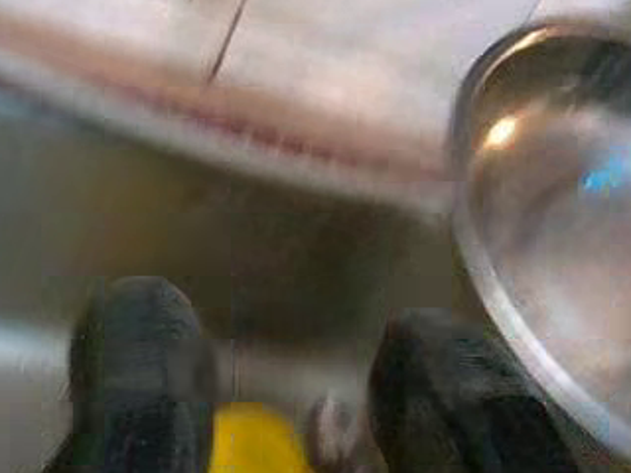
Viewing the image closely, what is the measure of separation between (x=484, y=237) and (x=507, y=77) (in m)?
0.06

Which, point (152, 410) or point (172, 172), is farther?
point (172, 172)

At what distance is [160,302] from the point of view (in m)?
0.10

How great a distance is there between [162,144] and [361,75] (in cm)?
18.0

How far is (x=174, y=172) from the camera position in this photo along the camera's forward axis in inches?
15.45

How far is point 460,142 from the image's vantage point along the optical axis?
0.25 m

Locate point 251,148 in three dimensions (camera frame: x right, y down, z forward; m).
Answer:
(-0.033, -0.044, 0.408)

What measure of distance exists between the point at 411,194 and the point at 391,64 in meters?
0.11

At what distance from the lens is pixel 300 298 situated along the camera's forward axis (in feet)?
1.55

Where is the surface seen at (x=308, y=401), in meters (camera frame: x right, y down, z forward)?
(-0.005, 0.103, 0.491)

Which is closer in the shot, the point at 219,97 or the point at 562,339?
the point at 562,339

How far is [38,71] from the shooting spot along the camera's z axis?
1.152 feet

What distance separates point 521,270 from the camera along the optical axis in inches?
10.52

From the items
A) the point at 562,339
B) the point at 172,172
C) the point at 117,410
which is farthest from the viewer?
the point at 172,172

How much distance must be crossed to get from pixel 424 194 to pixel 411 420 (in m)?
0.38

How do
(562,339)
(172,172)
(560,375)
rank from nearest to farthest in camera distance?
1. (560,375)
2. (562,339)
3. (172,172)

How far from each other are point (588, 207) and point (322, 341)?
0.775 feet

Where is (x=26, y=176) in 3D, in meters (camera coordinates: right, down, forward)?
(-0.134, -0.028, 0.361)

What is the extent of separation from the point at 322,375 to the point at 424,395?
1.391 ft

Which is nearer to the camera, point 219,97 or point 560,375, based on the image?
point 560,375

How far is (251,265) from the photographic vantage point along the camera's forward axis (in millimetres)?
445

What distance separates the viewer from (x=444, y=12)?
51.9 cm

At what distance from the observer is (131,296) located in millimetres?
99
